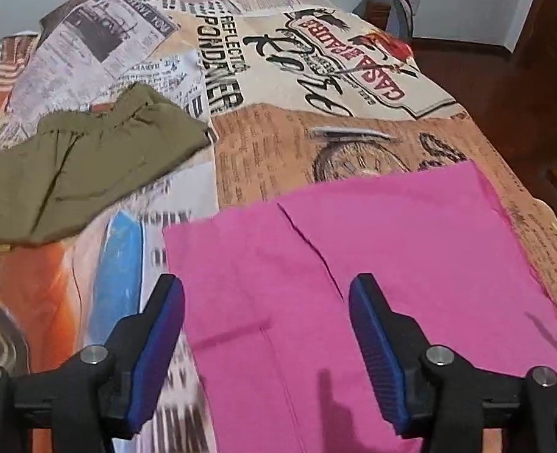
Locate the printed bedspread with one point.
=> column 387, row 113
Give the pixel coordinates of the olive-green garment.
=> column 77, row 167
